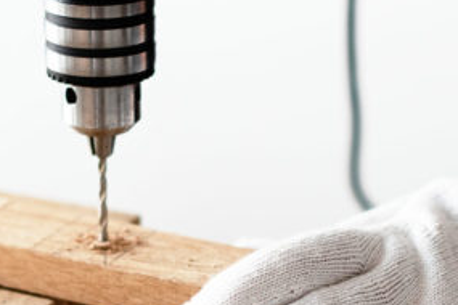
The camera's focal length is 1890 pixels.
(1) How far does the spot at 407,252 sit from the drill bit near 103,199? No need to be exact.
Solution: Close to 14 cm.
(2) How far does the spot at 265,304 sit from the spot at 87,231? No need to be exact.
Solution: Close to 14 cm.
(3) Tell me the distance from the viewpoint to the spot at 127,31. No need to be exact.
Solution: Close to 76 cm.
